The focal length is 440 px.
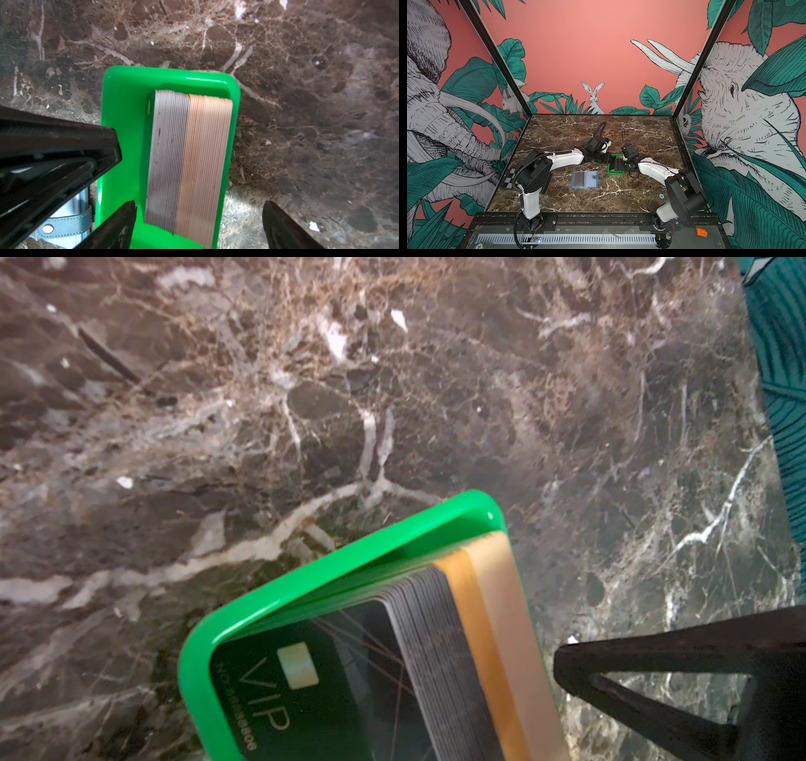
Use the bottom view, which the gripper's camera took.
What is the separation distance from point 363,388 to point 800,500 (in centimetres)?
52.0

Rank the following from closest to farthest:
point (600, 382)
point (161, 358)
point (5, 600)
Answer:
point (5, 600)
point (161, 358)
point (600, 382)

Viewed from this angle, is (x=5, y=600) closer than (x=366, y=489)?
Yes

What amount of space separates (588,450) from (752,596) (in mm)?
224

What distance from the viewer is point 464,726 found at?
4.54 inches

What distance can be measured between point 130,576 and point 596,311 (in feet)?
0.837

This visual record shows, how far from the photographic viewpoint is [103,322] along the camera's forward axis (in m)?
0.114

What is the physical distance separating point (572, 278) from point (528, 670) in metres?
0.198

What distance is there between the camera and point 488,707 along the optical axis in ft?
0.399

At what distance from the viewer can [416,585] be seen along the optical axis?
112mm

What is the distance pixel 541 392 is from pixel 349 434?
111 millimetres

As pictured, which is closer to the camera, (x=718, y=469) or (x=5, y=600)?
(x=5, y=600)

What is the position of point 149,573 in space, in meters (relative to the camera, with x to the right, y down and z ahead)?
(-0.068, 0.016, 0.113)

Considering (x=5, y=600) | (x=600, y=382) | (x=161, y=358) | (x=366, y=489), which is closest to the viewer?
(x=5, y=600)

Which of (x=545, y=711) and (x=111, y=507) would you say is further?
(x=545, y=711)

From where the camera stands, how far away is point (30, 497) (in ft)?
0.328

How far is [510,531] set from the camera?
0.651 feet

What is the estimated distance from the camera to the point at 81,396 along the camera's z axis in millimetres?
109

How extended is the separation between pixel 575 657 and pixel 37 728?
0.165 meters

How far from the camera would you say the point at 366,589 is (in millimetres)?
111

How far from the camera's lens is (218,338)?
0.131 metres

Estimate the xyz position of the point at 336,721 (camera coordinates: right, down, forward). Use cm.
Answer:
(-1.7, 5.1, 10.9)

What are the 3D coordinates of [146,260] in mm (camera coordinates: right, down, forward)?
(-70, -63, 122)
